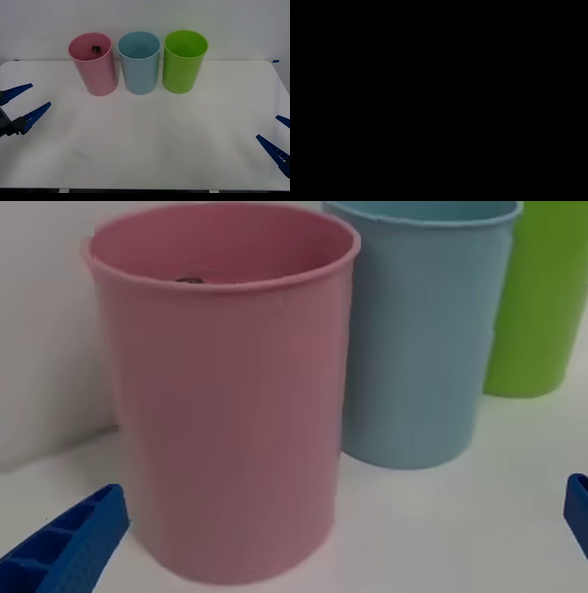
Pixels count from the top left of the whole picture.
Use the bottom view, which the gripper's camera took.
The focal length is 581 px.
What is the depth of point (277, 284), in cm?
30.0
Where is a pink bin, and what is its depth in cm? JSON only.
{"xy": [228, 399], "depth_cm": 32.6}
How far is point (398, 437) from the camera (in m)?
0.496
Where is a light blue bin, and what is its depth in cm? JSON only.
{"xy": [422, 325], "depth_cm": 44.3}
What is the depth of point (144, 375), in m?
0.323
